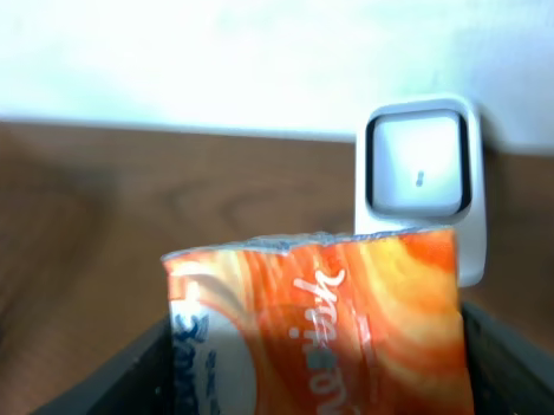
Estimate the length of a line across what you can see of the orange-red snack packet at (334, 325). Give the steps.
Real size ≈ 6.0 cm
Opposite edges: (173, 332), (461, 321)
Apparent size = √((461 − 173)² + (332 − 321)²) = 288 px
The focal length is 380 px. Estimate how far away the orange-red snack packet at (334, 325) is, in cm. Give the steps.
Depth = focal length × real size / apparent size = 380 × 6.0 / 288 = 7.9 cm
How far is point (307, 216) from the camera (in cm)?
36.7
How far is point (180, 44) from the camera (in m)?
0.361
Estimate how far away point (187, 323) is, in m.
0.079
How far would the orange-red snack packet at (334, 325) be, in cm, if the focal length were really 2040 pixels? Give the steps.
Depth = focal length × real size / apparent size = 2040 × 6.0 / 288 = 42.5 cm
